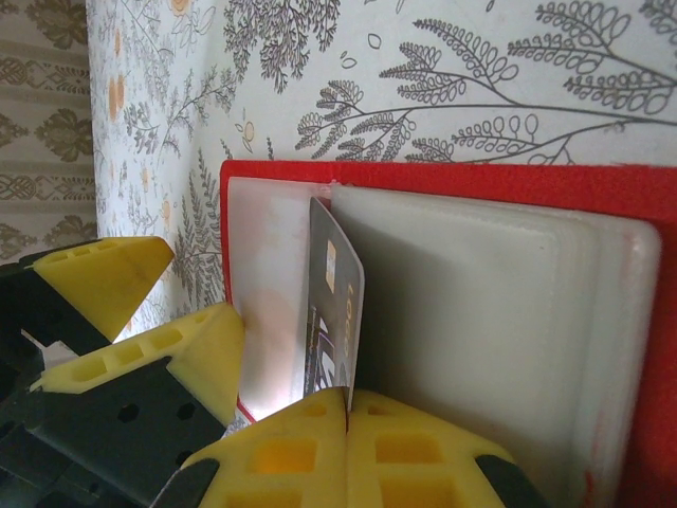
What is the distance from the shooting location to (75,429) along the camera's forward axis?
0.11 meters

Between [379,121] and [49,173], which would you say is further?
[49,173]

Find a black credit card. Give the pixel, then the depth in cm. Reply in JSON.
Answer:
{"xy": [334, 307], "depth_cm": 10.5}

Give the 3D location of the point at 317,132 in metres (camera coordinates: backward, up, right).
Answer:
(-0.122, 0.036, -0.007)

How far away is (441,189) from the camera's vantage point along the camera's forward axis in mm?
84

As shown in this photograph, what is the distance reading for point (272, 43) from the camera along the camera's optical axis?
139 millimetres

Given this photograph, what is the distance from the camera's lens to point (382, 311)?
0.327 feet

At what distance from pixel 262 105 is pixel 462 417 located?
0.12 m

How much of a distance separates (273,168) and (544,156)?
8.9 centimetres

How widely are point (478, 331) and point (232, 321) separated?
103mm

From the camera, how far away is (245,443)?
0.222 feet

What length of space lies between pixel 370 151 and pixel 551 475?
0.253 feet

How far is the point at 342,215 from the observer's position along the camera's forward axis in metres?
0.11

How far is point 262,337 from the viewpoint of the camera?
0.15 metres

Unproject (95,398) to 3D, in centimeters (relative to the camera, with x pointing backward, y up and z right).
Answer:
(-11.3, -4.0, -6.8)

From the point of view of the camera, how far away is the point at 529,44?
7.0 cm

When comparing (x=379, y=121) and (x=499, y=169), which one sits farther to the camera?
(x=379, y=121)

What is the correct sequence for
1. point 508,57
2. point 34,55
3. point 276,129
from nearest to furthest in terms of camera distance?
point 508,57 → point 276,129 → point 34,55
